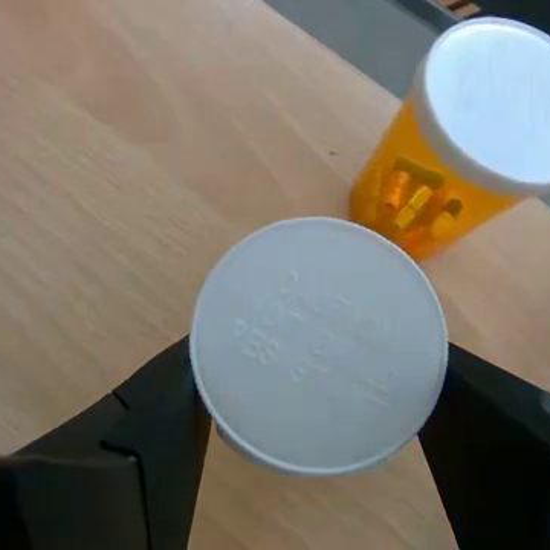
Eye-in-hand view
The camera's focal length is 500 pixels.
* **object width the white cap at (320,335) (centimeters):** 4.4
* **the white cap at (320,335) z-depth (centimeters):** 8.6
